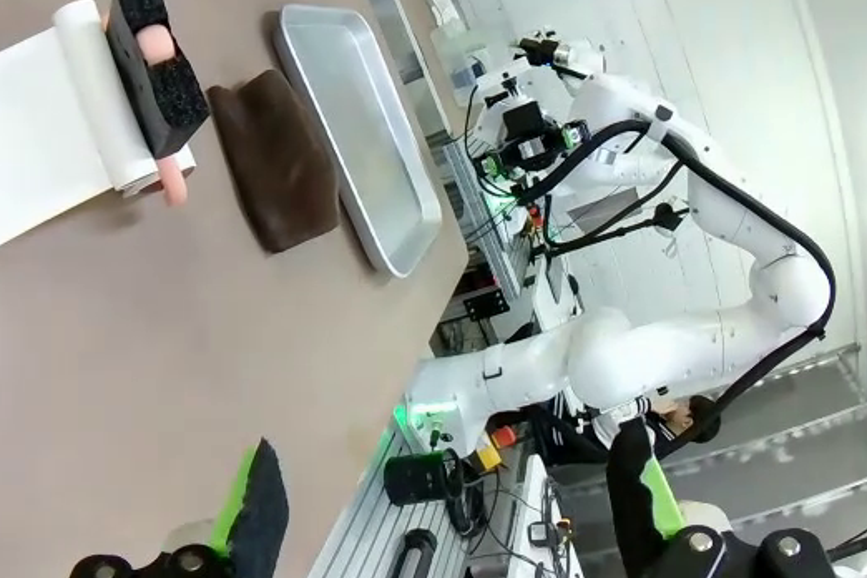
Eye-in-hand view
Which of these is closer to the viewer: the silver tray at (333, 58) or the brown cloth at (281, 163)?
The brown cloth
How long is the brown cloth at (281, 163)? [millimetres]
160 millimeters
